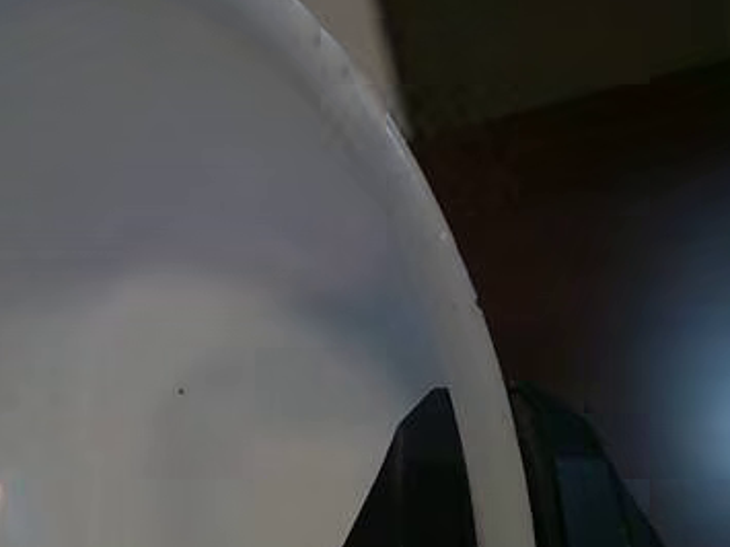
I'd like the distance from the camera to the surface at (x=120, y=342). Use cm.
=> approximately 14.1 centimetres
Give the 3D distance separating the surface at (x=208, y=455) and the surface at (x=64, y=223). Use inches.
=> approximately 1.7 inches
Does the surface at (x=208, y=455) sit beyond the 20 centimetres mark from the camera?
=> nope
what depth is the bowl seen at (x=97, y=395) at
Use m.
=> approximately 0.143 metres
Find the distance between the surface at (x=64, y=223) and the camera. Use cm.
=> approximately 13.4 centimetres
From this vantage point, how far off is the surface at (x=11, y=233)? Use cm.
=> approximately 13.5 centimetres
